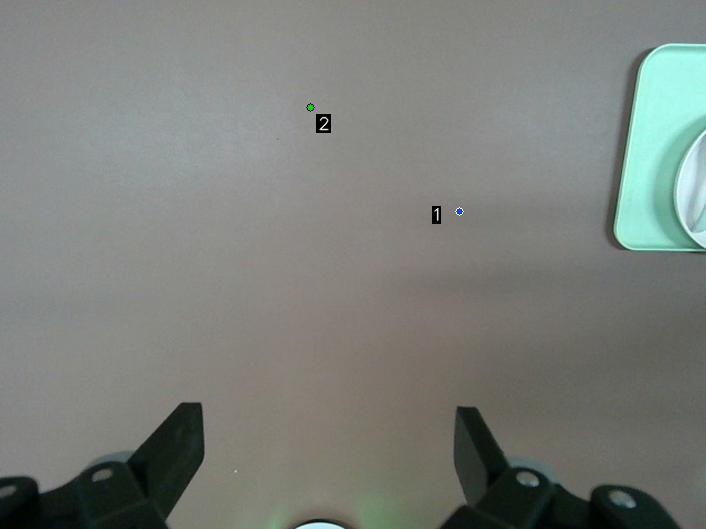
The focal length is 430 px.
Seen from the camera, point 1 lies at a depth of 58.8 centimeters.
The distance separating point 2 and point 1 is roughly 24.2 centimeters.
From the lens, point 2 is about 55.3 centimeters away.
